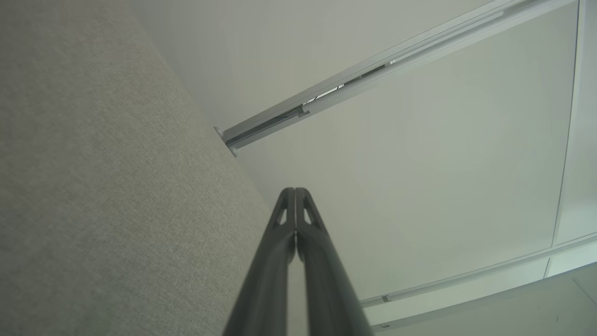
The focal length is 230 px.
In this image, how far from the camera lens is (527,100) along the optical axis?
1.912ft

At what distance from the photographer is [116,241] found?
15.9cm

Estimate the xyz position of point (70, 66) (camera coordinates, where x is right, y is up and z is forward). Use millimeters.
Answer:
(-181, 78, 176)

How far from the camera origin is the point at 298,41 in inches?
21.83

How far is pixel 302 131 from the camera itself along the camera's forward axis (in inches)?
26.30

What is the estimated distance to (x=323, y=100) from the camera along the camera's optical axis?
593mm

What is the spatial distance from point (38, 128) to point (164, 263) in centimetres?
12.8

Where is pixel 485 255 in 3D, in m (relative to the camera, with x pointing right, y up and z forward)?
(0.748, -0.367, 0.881)

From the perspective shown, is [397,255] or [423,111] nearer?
[423,111]

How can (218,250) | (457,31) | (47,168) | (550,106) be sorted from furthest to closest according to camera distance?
(550,106) → (457,31) → (218,250) → (47,168)

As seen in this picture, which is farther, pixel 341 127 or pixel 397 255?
pixel 397 255

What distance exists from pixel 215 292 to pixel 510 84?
2.606ft

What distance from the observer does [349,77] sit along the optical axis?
55.2 cm

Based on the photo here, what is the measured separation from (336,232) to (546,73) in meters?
0.763

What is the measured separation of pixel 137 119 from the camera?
0.221 m

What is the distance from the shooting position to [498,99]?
1.926ft

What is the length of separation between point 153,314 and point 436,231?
915mm

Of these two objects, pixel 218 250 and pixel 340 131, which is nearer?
pixel 218 250

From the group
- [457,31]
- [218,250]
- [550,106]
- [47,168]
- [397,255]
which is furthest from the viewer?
[397,255]

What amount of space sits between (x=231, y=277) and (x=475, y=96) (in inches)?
27.86

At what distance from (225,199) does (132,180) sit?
12.8 centimetres

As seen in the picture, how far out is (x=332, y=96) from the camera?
58.9 centimetres

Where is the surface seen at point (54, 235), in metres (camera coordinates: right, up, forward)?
(-0.141, -0.043, 0.127)
